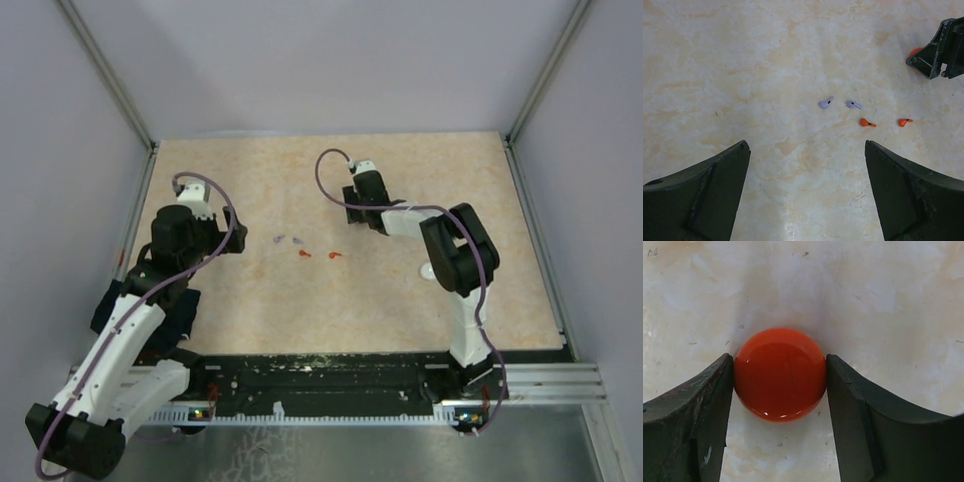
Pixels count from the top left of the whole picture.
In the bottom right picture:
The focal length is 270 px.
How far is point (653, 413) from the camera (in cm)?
7.2
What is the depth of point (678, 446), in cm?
7.0
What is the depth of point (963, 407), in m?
0.15
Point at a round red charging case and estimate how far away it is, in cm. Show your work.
Position in the image: (781, 374)
Endpoints: (780, 328), (780, 421)
Apparent span = 421 - 328 = 93 px
True span ≈ 4.7 cm
Depth = focal length * true span / apparent span = 270 * 4.7 / 93 = 13.6 cm
